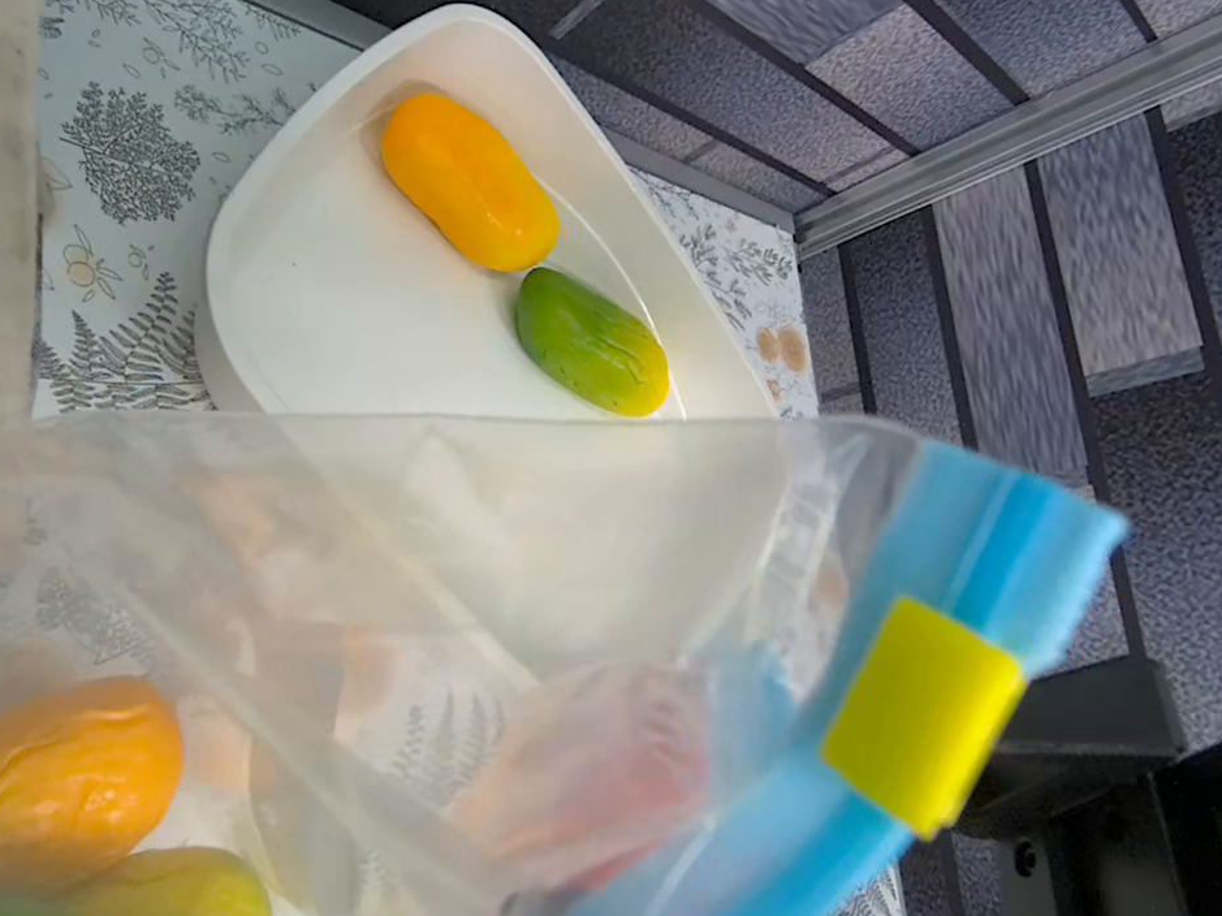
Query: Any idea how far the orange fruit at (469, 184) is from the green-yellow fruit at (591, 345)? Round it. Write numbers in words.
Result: Five inches.
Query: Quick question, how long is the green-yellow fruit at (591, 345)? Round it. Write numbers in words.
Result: Five inches.
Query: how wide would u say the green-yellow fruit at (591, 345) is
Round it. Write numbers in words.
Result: Two inches.
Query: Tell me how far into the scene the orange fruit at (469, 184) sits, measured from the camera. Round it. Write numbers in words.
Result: Nineteen inches.
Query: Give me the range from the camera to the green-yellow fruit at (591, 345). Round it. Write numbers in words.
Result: Twenty-one inches.
